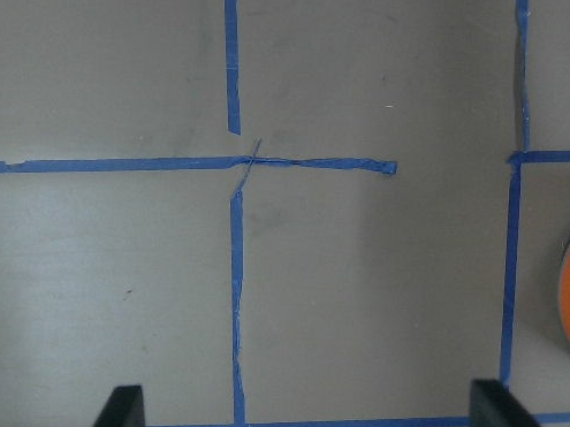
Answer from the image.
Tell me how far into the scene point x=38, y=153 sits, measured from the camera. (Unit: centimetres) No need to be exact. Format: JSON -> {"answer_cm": 43}
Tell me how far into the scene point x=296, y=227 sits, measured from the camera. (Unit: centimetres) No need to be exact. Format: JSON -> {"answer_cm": 45}
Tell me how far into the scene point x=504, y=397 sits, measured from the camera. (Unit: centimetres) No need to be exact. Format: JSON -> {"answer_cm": 14}
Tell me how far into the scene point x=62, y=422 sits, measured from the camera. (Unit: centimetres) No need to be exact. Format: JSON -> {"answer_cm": 46}
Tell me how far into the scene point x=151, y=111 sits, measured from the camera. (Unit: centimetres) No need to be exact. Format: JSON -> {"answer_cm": 43}
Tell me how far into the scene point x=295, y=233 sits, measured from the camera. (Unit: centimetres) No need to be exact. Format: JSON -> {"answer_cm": 45}
